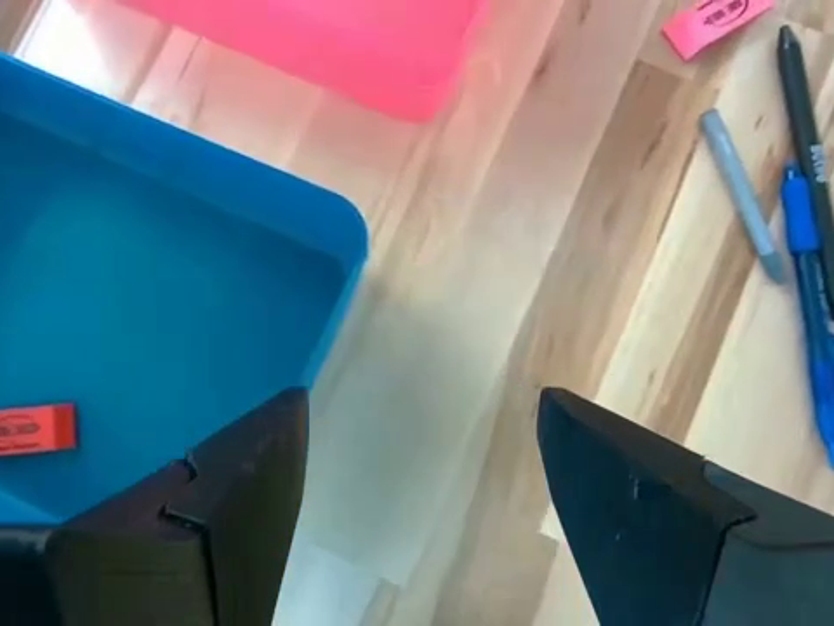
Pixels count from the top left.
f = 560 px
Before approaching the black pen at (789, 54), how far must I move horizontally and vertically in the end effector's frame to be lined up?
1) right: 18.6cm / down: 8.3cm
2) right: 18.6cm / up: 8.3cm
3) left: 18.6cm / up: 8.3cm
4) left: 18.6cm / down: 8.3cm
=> 2
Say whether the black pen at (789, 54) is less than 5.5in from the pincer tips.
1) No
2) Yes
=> 1
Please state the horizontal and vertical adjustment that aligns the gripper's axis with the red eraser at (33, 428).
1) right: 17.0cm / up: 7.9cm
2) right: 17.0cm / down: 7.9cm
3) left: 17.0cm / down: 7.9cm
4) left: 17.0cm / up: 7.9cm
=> 3
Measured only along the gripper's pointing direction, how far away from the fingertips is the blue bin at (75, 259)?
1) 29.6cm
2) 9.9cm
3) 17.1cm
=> 3
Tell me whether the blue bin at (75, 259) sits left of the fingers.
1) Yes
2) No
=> 1
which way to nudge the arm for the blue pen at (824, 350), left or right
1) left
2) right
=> 2
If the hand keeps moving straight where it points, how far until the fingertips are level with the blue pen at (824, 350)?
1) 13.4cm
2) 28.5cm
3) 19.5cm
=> 1
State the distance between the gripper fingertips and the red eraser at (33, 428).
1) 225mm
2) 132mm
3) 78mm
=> 1
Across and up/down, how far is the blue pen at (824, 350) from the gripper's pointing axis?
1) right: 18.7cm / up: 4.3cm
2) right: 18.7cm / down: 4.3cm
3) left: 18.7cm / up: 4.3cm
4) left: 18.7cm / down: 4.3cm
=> 2
